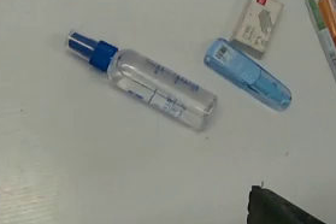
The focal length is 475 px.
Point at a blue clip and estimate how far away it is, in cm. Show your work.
Position in the image: (247, 74)
Edge pixels: (210, 47), (289, 104)
Size in the image = √((289 − 210)² + (104 − 47)²) = 97 px
True size ≈ 8.5 cm
Distance from the camera = focal length × true size ÷ size in the image = 475 × 8.5 ÷ 97 = 41.6 cm
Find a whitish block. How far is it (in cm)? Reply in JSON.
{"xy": [259, 22], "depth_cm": 41.1}
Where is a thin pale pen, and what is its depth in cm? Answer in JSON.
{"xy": [334, 59], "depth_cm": 42.8}
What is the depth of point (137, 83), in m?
0.38
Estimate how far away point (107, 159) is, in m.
0.38
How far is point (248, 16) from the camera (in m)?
0.41
